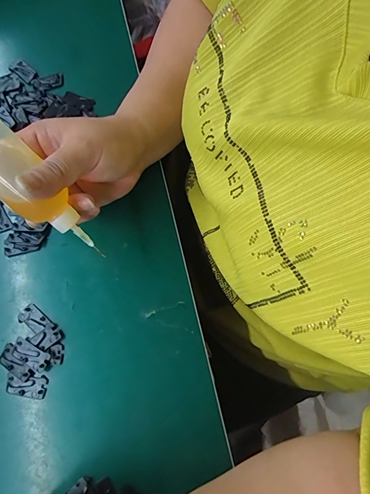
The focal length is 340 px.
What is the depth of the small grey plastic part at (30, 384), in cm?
28.6
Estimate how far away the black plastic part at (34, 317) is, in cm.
30.2
